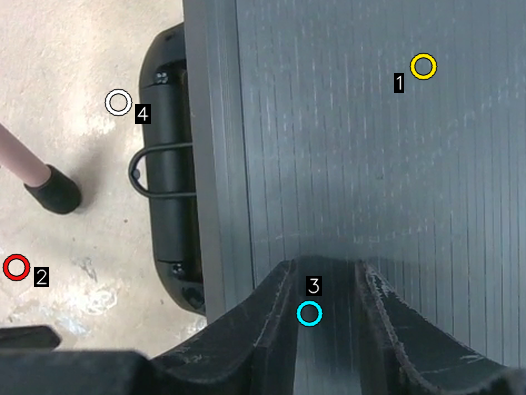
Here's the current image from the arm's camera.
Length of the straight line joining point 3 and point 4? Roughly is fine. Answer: 0.18 m
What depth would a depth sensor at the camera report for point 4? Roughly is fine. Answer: 0.27 m
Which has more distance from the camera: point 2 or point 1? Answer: point 2
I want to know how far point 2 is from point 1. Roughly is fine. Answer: 0.26 m
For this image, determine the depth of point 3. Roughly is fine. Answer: 0.15 m
